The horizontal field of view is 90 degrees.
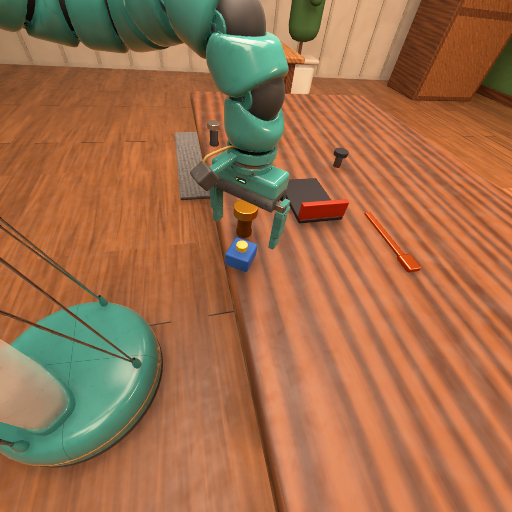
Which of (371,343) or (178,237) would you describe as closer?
(371,343)

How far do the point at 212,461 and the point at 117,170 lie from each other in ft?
6.72

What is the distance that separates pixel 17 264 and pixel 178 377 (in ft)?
3.62

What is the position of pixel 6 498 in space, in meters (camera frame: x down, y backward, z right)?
(0.757, -0.799, -0.779)

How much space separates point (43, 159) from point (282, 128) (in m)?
2.52

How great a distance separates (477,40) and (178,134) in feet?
14.80

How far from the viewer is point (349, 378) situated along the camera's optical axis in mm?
396

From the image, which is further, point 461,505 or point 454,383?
point 454,383

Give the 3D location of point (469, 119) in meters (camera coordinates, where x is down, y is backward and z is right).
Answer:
(-1.992, -3.735, 3.116)

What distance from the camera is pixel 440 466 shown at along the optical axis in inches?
13.11

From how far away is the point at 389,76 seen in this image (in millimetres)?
4814

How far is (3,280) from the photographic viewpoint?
4.270ft

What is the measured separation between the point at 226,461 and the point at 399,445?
0.79 meters

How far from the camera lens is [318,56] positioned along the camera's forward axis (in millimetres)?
4298

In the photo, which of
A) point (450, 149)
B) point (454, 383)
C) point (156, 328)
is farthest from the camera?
point (450, 149)

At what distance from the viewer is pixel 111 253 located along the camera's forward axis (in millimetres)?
1481

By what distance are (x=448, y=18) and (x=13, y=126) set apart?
531.4cm

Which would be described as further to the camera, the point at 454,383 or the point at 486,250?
the point at 486,250

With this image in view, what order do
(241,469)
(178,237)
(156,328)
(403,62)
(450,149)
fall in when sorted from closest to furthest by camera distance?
(241,469)
(156,328)
(178,237)
(450,149)
(403,62)

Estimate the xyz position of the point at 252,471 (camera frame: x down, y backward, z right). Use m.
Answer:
(0.754, -0.896, -0.012)

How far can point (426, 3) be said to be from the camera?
3.69m

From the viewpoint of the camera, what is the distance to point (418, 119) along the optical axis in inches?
138.92

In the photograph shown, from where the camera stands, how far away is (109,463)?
0.88 metres
